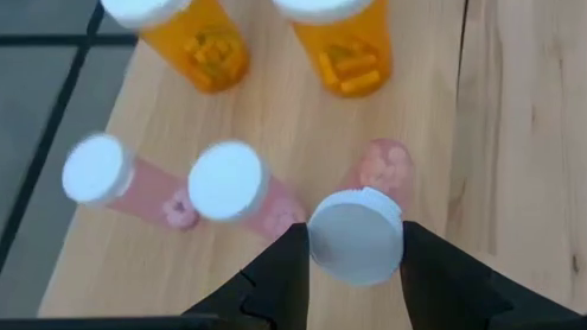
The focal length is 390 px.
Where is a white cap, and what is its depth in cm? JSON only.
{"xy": [356, 222], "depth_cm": 9.7}
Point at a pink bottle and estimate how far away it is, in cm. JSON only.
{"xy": [237, 194], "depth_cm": 12.3}
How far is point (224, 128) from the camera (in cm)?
20.5
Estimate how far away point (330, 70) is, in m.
0.175
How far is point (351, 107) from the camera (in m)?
0.190
